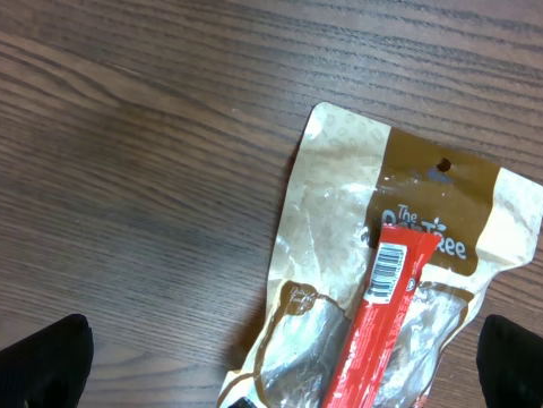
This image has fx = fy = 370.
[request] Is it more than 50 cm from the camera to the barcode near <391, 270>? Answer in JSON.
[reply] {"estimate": false}
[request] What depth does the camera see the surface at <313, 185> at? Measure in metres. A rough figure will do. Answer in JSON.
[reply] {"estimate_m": 0.20}
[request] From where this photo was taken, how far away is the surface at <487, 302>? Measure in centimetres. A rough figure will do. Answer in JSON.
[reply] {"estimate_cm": 24}
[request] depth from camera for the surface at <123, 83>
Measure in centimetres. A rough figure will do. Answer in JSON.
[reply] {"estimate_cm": 19}
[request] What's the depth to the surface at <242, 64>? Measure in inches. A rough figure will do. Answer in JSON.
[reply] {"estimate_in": 7}
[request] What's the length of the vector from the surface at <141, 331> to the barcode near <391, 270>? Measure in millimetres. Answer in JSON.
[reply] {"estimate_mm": 158}
